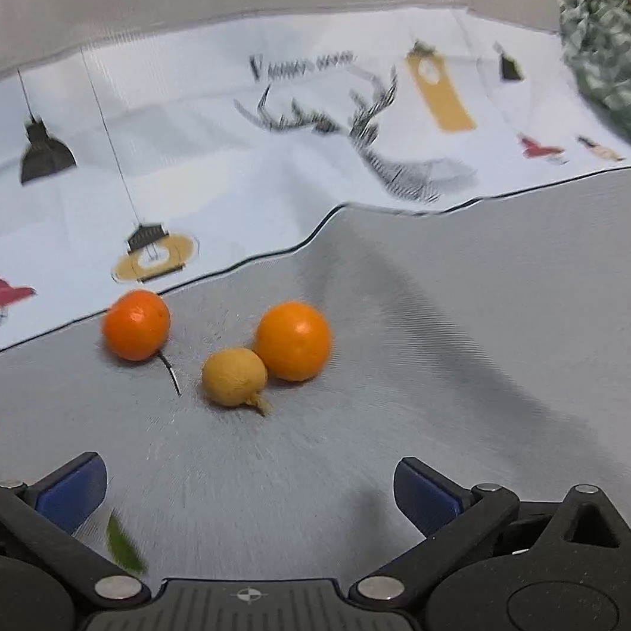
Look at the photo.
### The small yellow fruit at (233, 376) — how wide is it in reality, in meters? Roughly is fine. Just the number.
0.03

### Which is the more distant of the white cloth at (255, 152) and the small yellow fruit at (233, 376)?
white cloth

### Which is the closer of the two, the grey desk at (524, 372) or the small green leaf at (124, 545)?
small green leaf

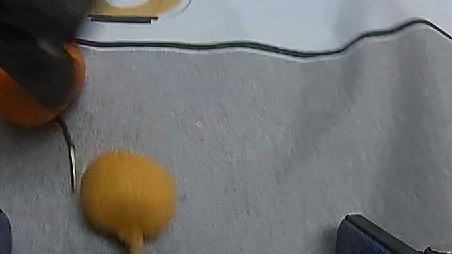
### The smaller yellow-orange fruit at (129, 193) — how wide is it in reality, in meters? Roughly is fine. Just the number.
0.03

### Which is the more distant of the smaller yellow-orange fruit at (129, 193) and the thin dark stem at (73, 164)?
thin dark stem

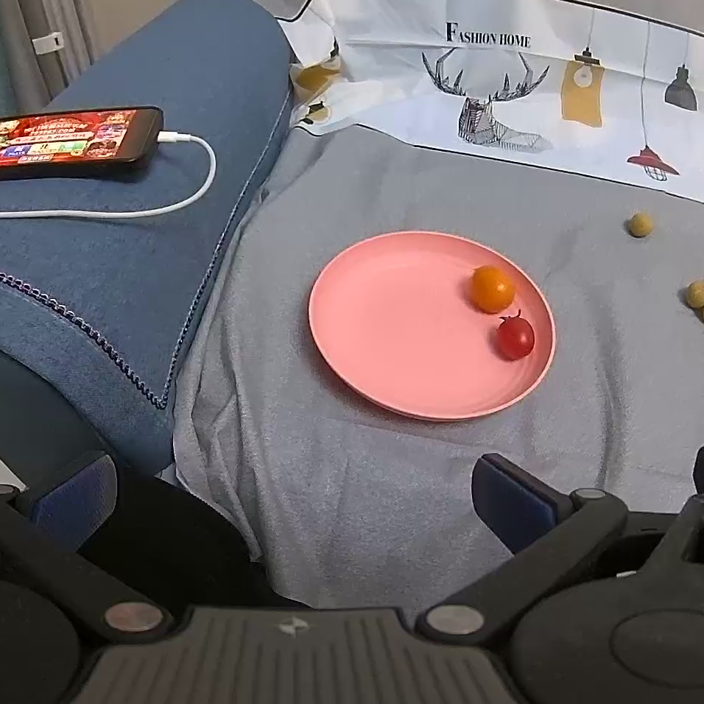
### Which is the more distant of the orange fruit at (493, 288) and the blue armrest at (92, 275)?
orange fruit

